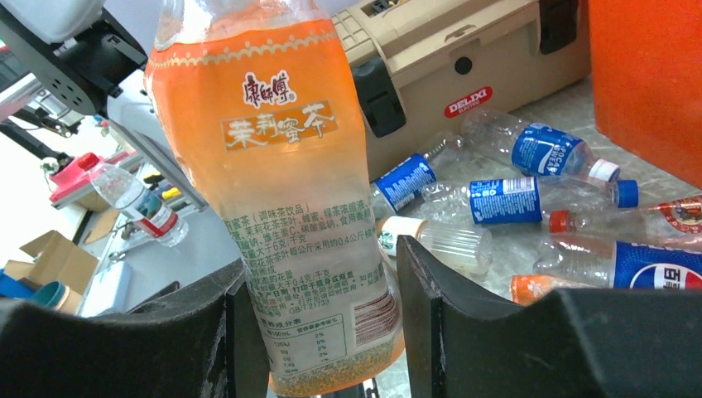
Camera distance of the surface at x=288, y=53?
0.083m
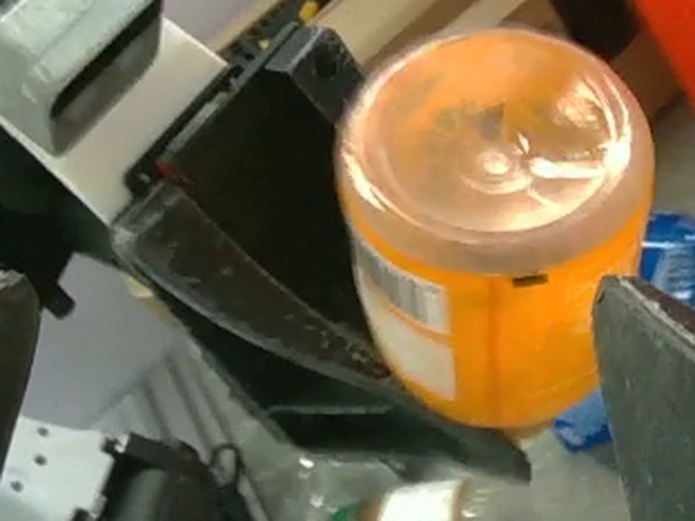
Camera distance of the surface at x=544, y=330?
0.195m
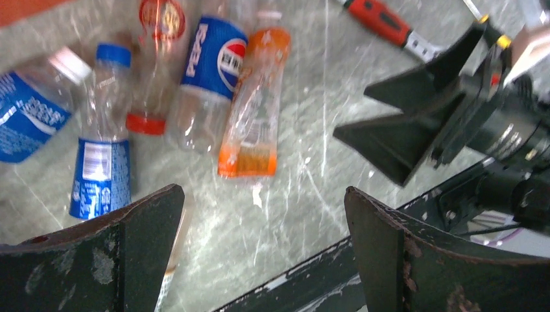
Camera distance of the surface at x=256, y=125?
0.313m
